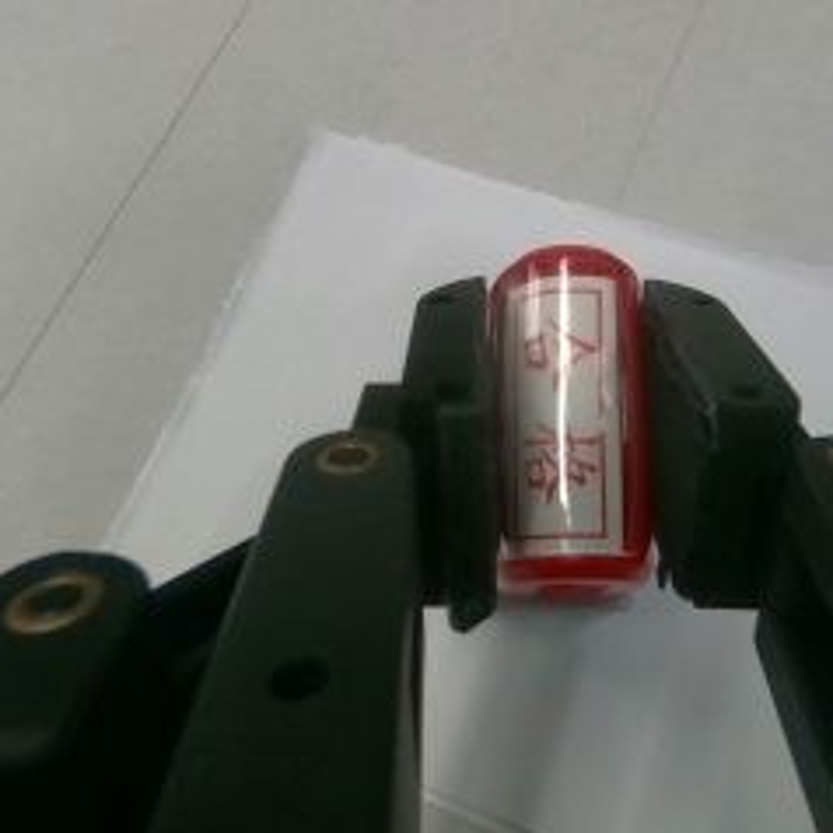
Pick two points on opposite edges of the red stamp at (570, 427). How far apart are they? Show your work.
Physical size ≈ 4.7 cm
Edge pixels: (565, 246), (576, 596)
Apparent size = √((576 - 565)² + (596 - 246)²) = 350 px
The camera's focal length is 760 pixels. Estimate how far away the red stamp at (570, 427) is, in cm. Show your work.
Distance from the camera = focal length · physical size / apparent size = 760 · 4.7 / 350 = 10.2 cm
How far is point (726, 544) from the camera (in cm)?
8.7
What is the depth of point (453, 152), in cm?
15.4
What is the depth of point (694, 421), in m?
0.086
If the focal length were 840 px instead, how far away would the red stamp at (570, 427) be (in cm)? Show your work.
Distance from the camera = focal length · physical size / apparent size = 840 · 4.7 / 350 = 11.3 cm
